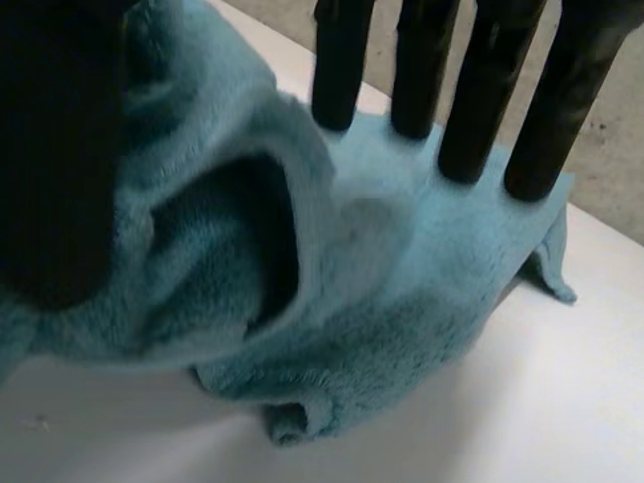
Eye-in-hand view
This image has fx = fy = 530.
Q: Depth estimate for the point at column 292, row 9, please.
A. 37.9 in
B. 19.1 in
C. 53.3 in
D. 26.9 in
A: D
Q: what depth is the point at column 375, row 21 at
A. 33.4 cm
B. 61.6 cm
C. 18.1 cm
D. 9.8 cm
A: B
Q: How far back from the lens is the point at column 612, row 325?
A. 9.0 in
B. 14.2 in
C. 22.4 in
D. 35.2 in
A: B
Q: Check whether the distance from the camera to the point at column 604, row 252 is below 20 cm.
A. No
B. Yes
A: A
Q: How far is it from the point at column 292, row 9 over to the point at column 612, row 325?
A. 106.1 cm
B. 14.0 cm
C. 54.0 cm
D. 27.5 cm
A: C
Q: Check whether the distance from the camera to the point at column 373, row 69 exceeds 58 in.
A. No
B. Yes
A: A
